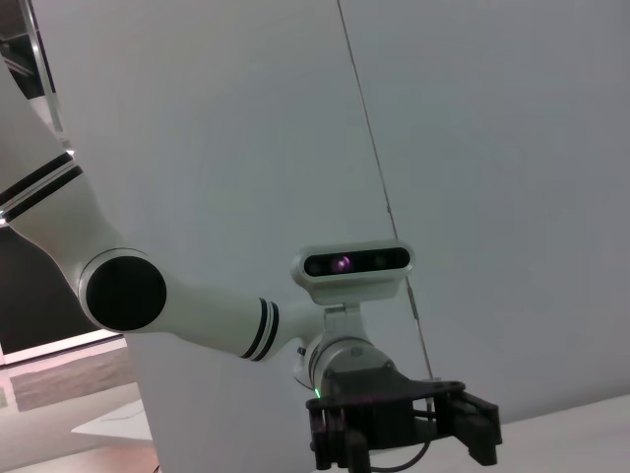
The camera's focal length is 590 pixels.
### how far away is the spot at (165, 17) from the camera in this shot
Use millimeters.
approximately 758 millimeters

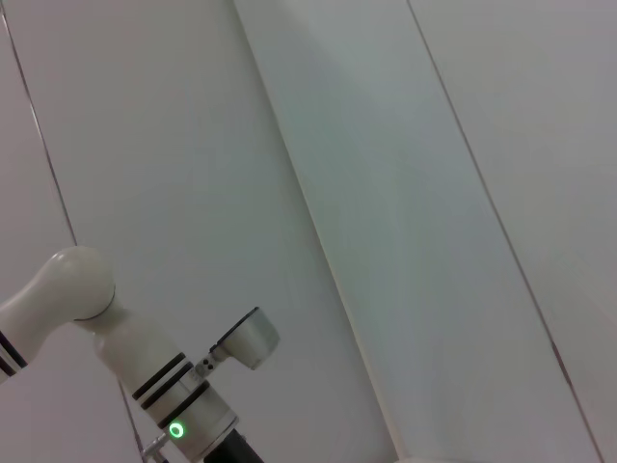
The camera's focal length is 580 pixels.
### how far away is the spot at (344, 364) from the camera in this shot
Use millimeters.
approximately 1011 millimeters

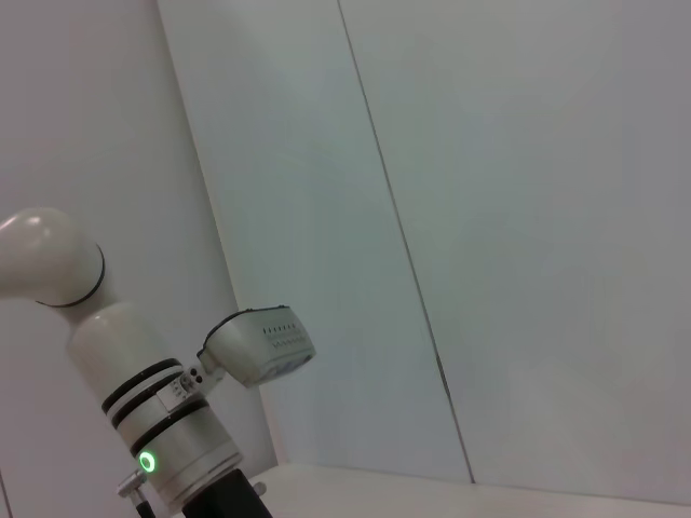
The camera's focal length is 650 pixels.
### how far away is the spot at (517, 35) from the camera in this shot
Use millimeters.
approximately 621 millimeters

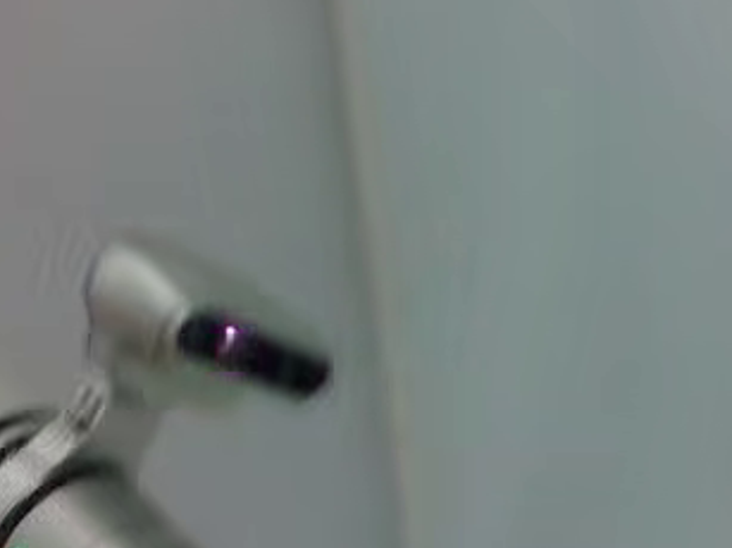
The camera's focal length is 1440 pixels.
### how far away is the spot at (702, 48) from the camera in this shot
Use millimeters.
approximately 745 millimeters

